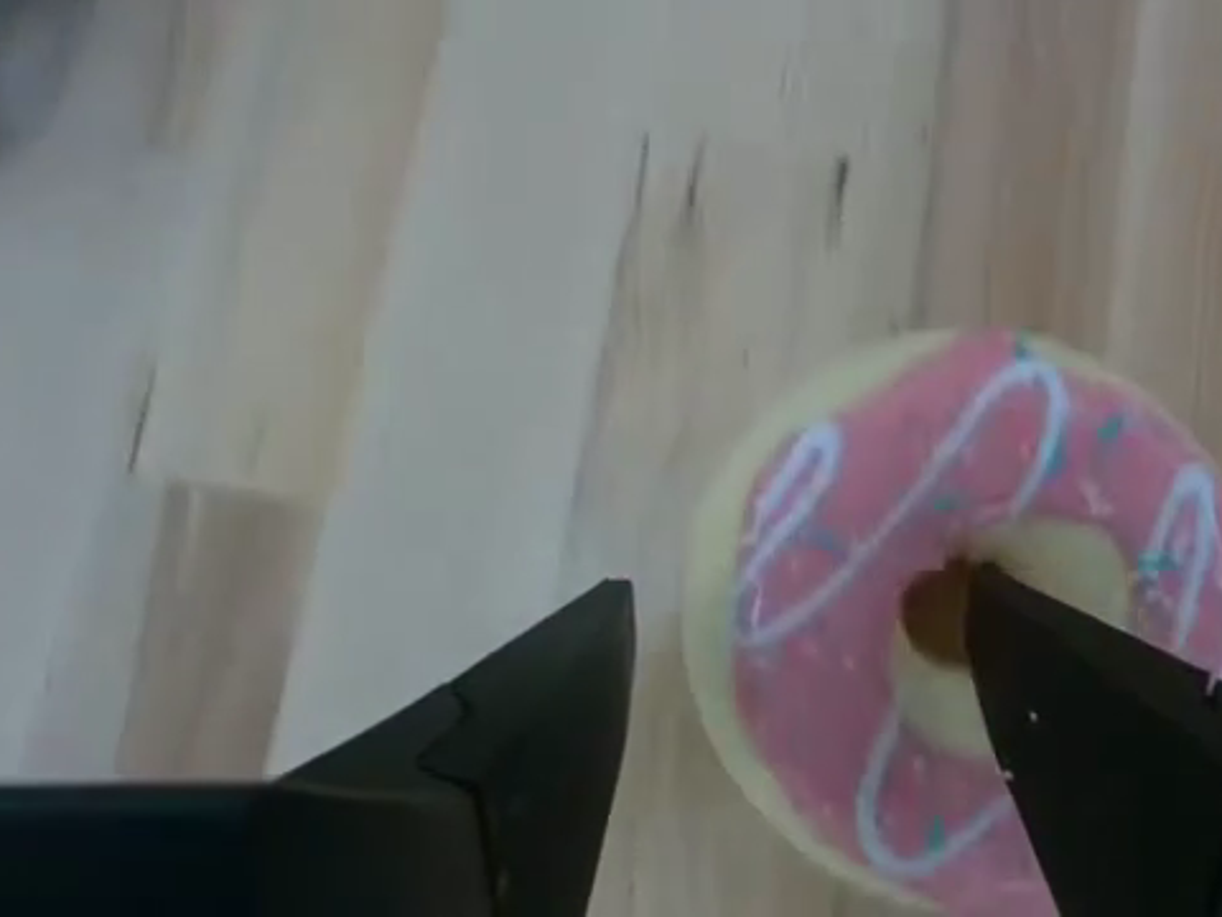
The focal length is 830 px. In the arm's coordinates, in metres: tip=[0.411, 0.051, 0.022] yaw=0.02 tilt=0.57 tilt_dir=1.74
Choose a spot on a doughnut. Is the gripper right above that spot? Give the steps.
Doughnut: at (966, 449)
Going straight down, the gripper lands at: (812, 611)
Offset right in the image ≈ 0.021 m
Offset up in the image ≈ 0.022 m
Image right, in the arm's axes = (cos(yaw), sin(yaw)) = (cos(0.02), sin(0.02)) = (1.000, 0.020)
Image up, in the arm's axes = (-sin(yaw), cos(yaw)) = (-0.020, 1.000)
Move = offset right × image right + offset up × image up = 0.021 × (1.000, 0.020) + 0.022 × (-0.020, 1.000) = (0.021, 0.022) m
Goal = tip + move = (0.411, 0.051) + (0.021, 0.022) = (0.432, 0.073) m
Length of the move = √(0.021² + 0.022²) = 0.030 m
Lined up (within 0.02 m)? 0.030 ≥ 0.02, so no
